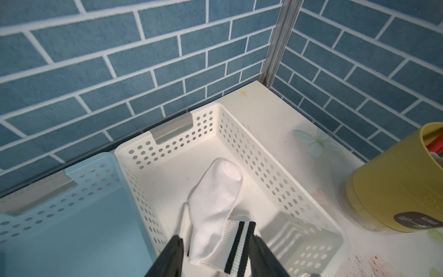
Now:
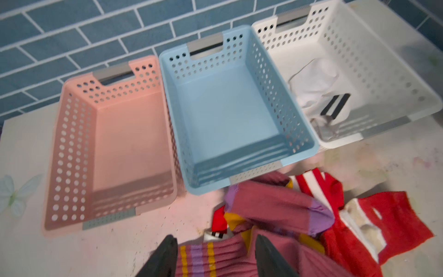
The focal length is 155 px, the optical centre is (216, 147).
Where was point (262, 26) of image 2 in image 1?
[133, 146]
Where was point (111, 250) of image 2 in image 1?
out of view
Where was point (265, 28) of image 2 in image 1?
[139, 147]
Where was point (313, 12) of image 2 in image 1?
[198, 118]
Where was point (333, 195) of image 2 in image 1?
out of view
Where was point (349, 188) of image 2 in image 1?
out of view
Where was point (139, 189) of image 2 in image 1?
out of view
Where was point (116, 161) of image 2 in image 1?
out of view
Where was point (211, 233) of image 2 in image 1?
out of view
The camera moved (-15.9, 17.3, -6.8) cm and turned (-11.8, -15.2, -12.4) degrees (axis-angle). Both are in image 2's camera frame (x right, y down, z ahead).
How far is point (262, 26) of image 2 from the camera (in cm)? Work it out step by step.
Same point in image 1: (133, 146)
Lens distortion: small, but non-square pixels can throw off triangulation
Depth: about 34.3 cm
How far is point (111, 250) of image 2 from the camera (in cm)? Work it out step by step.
Same point in image 1: out of view, so can't triangulate
Depth: about 28.6 cm
